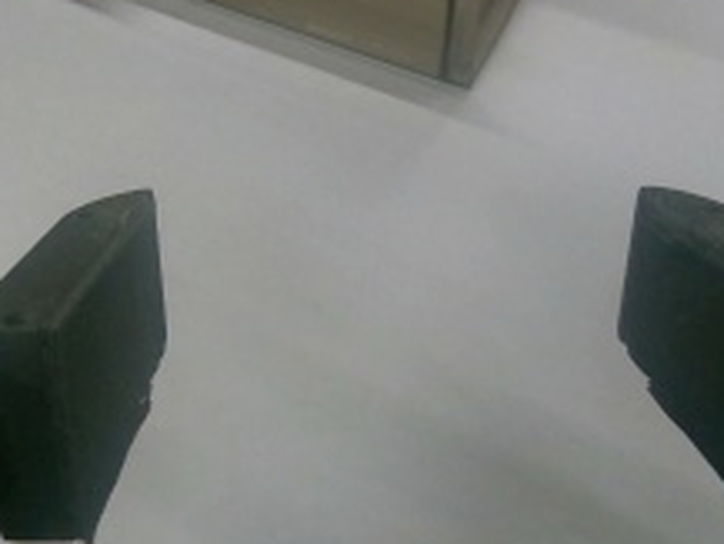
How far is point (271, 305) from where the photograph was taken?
0.145 metres

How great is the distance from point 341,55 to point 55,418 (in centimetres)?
13.6

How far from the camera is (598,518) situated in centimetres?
12.5

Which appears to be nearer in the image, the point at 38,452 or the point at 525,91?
the point at 38,452

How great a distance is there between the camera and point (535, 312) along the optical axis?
14.5 centimetres

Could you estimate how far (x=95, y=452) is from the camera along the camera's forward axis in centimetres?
7.4

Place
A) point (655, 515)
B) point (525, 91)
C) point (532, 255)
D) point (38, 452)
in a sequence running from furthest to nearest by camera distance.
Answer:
1. point (525, 91)
2. point (532, 255)
3. point (655, 515)
4. point (38, 452)

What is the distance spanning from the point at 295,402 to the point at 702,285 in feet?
0.249

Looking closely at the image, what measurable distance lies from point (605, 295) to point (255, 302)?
0.071 meters

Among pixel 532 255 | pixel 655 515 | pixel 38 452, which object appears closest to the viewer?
pixel 38 452

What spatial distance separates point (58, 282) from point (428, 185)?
0.333 feet

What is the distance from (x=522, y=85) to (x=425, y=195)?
4.3 centimetres

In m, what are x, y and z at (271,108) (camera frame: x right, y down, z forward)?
(-0.022, -0.040, 0.173)

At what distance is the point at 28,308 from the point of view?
0.069m

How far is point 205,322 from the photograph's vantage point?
0.469 feet

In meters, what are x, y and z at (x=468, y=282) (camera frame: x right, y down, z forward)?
(0.022, 0.002, 0.149)

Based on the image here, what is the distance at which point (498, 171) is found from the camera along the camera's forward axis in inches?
6.46

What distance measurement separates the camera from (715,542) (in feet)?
0.404

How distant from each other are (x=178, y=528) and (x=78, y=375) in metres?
0.062

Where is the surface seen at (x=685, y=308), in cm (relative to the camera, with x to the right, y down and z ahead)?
(3.8, 0.4, 8.7)

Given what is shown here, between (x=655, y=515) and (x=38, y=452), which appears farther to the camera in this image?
(x=655, y=515)

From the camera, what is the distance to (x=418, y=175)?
0.163 m
